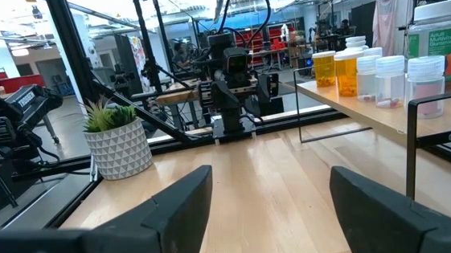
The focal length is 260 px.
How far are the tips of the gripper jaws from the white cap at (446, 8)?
Approximately 37.4 cm
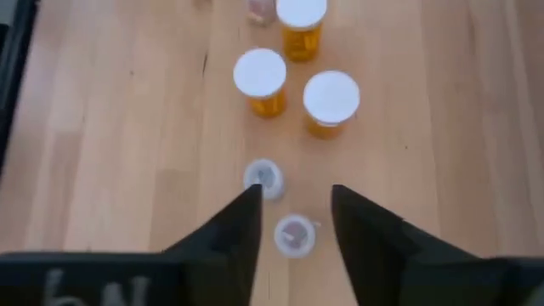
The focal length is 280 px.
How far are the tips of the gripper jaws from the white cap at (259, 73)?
Approximately 15.4 cm
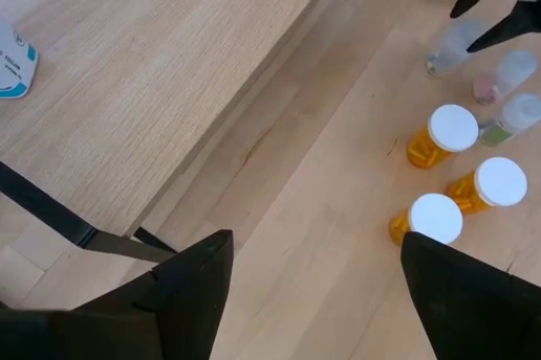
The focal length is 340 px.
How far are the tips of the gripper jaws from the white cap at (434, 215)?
Approximately 20.1 cm
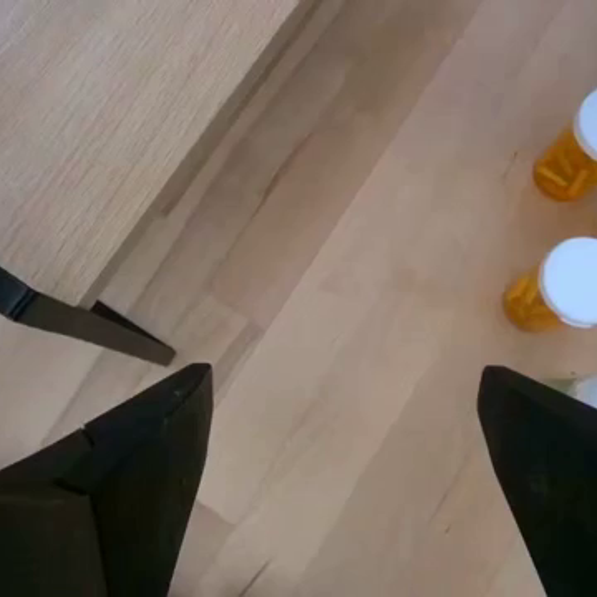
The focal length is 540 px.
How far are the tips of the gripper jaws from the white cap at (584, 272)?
Approximately 20.4 cm
